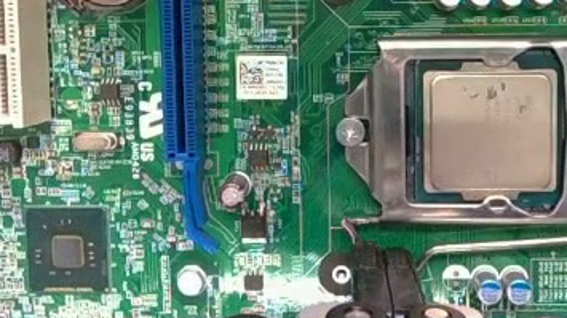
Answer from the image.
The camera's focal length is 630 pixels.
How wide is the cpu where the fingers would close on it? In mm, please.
About 32 millimeters.

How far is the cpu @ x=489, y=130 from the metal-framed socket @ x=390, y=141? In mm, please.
About 24 millimeters.

